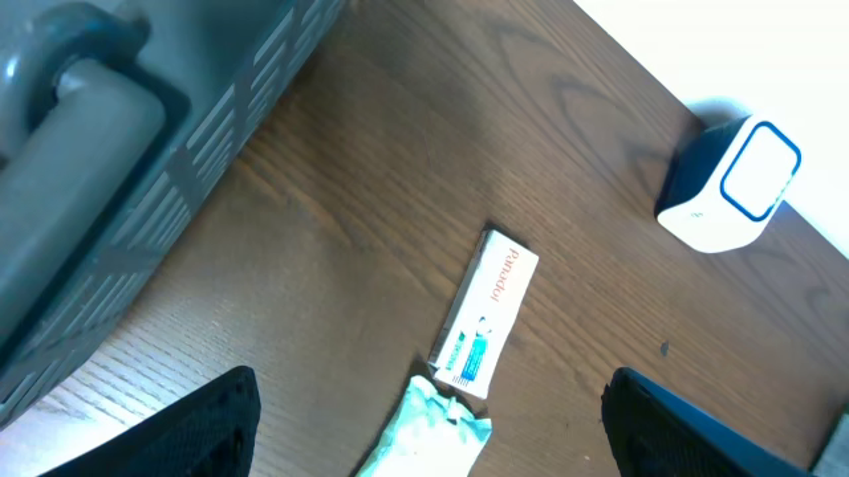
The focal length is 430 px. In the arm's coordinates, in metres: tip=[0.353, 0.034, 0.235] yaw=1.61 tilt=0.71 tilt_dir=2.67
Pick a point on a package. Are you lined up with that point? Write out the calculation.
Package: at (487, 302)
Going straight down, the gripper lands at: (297, 328)
Error right in the image ≈ 0.145 m
Error up in the image ≈ 0.020 m
Image right, in the arm's axes = (cos(yaw), sin(yaw)) = (cos(1.61), sin(1.61)) = (-0.039, 0.999)
Image up, in the arm's axes = (-sin(yaw), cos(yaw)) = (-0.999, -0.039)
Move = error right × image right + error up × image up = 0.145 × (-0.039, 0.999) + 0.020 × (-0.999, -0.039) = (-0.026, 0.144) m
Target = tip + move = (0.353, 0.034) + (-0.026, 0.144) = (0.327, 0.178) m
Length of the move = √((-0.026)² + 0.144²) = 0.146 m
Lined up (within 0.02 m)? 0.146 ≥ 0.02, so no
